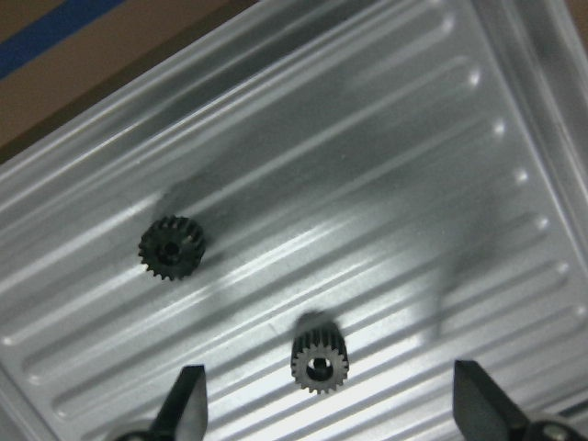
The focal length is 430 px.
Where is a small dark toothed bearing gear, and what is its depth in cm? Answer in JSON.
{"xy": [172, 247], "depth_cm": 15.0}
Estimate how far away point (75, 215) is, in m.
0.157
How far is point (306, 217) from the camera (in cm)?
15.5
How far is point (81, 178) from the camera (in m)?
0.154
